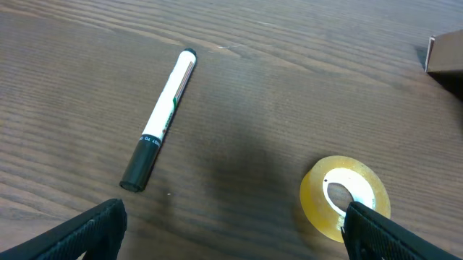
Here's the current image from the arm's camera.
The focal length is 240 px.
Moving forward 40 mm along where it's aimed, does the hand stay short of the marker? Format: JSON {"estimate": true}
sideways move needed to align with the marker? [millimeters] Format: JSON Use signs: + is left. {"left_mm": 64}
